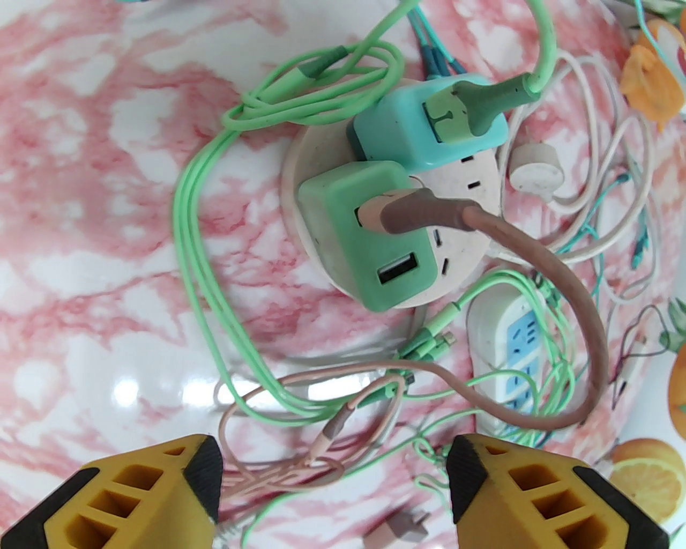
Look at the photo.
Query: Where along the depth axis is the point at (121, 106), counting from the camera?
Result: 12.1 cm or so.
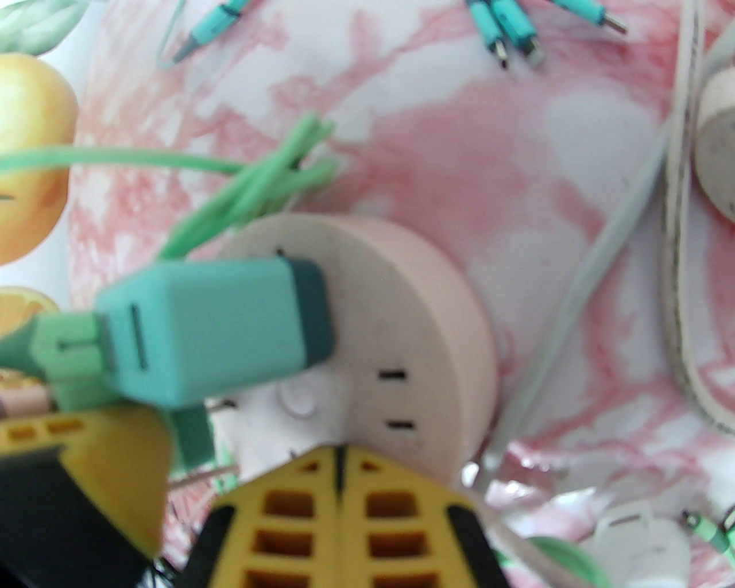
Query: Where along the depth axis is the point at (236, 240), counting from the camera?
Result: 10.2 cm or so.
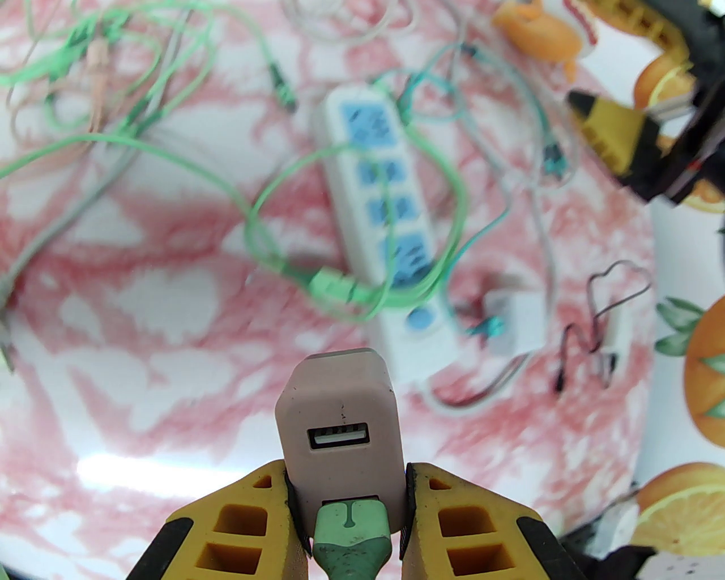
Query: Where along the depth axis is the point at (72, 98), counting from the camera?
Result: 16.4 cm or so.
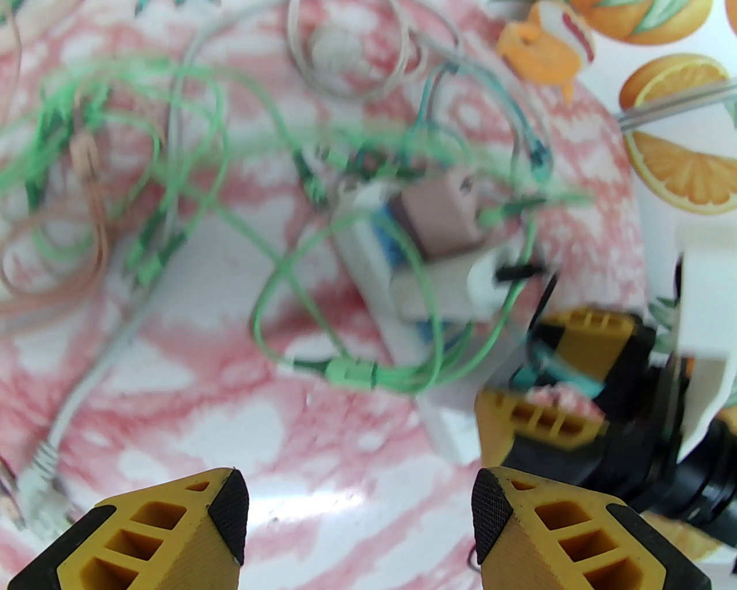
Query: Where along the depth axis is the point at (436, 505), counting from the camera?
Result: 25.5 cm or so.
